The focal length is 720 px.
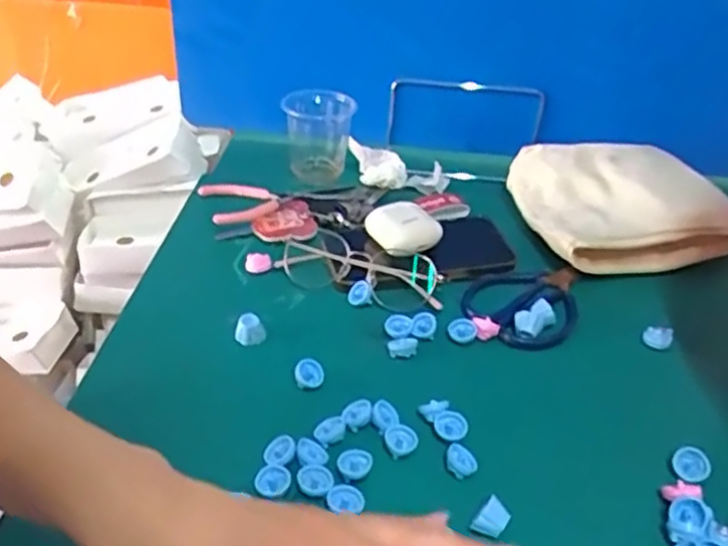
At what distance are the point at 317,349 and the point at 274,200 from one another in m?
0.174

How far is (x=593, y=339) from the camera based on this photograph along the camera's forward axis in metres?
0.508

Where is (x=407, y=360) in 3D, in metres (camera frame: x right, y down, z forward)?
(0.029, 0.058, 0.478)

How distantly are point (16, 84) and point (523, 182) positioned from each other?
863mm

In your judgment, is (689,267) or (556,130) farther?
(556,130)

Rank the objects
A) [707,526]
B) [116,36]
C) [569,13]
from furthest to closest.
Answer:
1. [116,36]
2. [569,13]
3. [707,526]

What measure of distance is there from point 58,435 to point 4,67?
3.664 ft

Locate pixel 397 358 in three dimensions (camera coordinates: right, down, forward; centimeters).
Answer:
(2.2, 5.7, 47.9)

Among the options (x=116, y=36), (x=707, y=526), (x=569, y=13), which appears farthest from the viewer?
(x=116, y=36)

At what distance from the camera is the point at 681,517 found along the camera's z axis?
37.8 cm

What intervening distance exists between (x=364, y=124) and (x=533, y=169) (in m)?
0.213

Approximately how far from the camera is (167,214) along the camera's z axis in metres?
0.837

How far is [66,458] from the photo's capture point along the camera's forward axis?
0.974ft

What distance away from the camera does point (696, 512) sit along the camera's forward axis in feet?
1.247

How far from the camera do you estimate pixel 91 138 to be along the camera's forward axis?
0.947 meters

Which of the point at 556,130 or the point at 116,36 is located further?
the point at 116,36

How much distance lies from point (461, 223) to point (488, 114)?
18.6 cm

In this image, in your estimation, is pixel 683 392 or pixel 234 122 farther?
pixel 234 122

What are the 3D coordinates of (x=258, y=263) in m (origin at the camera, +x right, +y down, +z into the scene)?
(-0.081, -0.007, 0.550)

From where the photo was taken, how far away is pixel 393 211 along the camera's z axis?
56.3 cm

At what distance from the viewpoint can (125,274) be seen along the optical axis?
0.822m

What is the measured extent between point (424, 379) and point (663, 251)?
240 millimetres

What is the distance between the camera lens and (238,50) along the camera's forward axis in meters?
0.681
